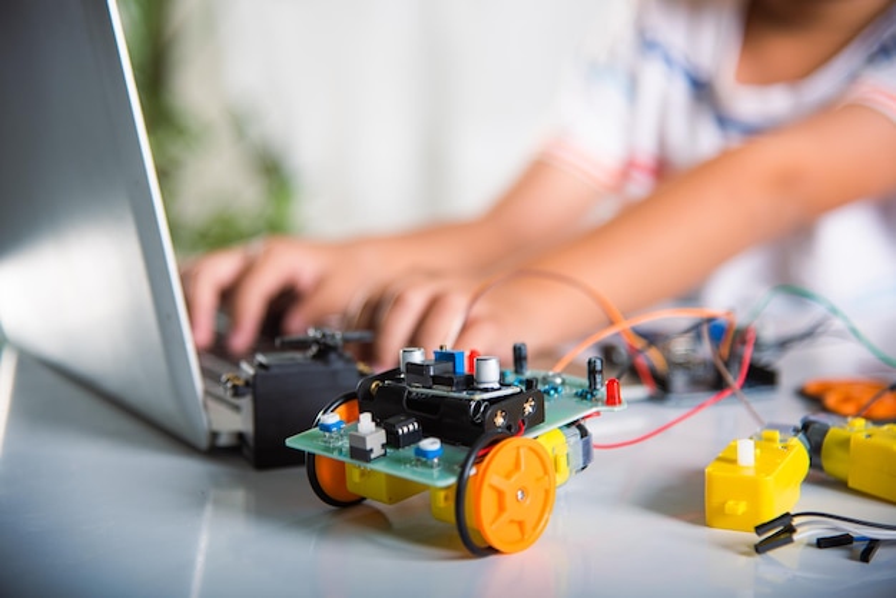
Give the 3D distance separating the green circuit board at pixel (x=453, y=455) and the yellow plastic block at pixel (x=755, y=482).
I'd say 82 millimetres.
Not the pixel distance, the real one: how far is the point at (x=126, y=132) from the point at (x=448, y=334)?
Looks like 142 millimetres.
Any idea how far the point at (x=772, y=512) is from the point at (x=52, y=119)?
Estimated: 249 millimetres.
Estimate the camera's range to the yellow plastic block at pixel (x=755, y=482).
343 millimetres, roughly.
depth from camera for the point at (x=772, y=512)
The camera is 344 millimetres from the point at (x=772, y=512).
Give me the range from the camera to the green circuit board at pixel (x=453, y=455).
Estimated at 335 millimetres.
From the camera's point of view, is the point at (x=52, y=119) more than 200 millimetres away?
Yes.
